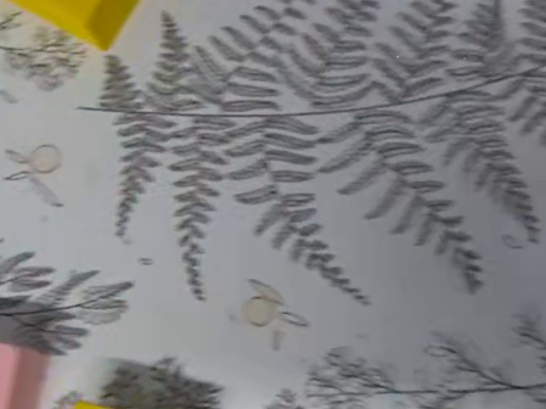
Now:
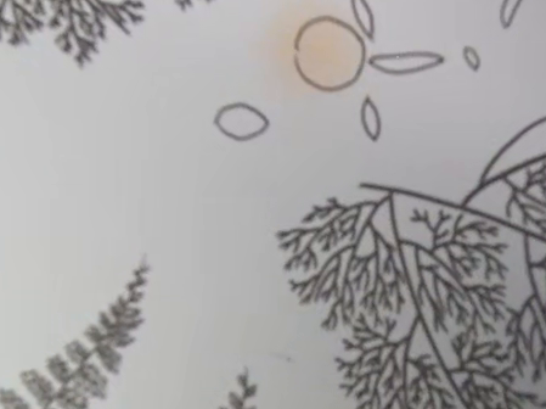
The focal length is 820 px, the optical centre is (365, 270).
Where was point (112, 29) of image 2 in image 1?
out of view
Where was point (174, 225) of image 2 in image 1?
out of view
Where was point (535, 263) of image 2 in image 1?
out of view
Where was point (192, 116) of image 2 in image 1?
out of view
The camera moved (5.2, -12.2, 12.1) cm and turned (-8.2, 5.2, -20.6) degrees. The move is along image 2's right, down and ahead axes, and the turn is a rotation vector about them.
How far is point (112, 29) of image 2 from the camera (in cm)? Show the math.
In image 1: out of view, so can't triangulate
Estimated depth: about 10.4 cm
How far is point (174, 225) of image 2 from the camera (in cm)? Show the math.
In image 1: out of view, so can't triangulate
Estimated depth: about 10.3 cm
